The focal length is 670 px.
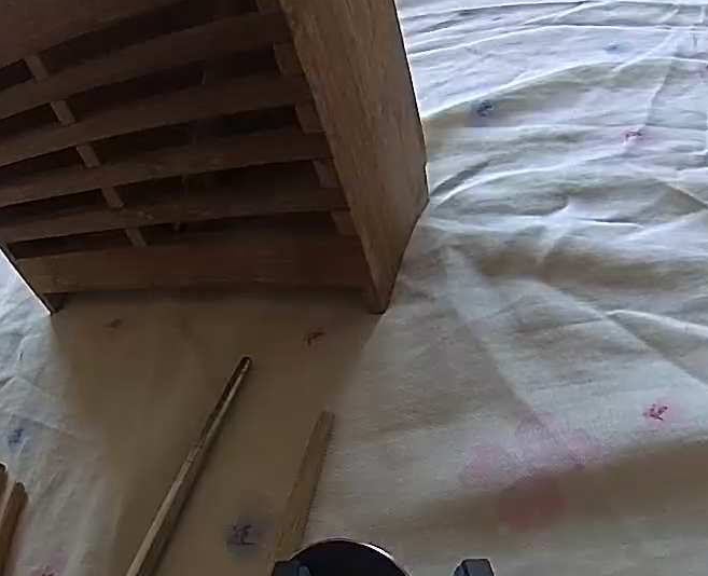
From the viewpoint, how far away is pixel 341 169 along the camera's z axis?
158 millimetres

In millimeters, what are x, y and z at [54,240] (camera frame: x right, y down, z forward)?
(-104, -20, 215)

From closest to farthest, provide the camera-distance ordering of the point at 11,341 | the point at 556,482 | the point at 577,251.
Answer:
the point at 556,482
the point at 577,251
the point at 11,341

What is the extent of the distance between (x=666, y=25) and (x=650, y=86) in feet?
0.245

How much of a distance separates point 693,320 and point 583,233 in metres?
0.045

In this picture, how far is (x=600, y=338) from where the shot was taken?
0.155 metres

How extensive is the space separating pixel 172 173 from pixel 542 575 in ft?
0.438

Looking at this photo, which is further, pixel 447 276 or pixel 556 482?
pixel 447 276

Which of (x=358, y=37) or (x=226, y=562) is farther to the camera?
(x=358, y=37)

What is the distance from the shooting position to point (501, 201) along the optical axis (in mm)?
205

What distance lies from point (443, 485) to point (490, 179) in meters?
0.113

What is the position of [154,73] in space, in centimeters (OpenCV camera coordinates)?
(-4.8, -5.3, 15.1)

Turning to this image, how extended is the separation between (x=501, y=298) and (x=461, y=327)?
14 millimetres

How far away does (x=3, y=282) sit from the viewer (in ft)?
0.879

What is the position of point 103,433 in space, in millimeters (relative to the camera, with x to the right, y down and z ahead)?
(-73, 40, 179)

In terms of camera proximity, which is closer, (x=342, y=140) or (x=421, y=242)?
(x=342, y=140)

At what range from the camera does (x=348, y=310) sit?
0.188m

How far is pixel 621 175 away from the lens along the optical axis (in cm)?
20.0

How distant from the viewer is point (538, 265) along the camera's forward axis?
7.04 inches

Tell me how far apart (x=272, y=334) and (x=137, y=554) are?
73mm

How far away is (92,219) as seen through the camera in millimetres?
194

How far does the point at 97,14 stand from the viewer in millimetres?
141

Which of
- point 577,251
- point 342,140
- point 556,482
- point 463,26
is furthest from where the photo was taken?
point 463,26
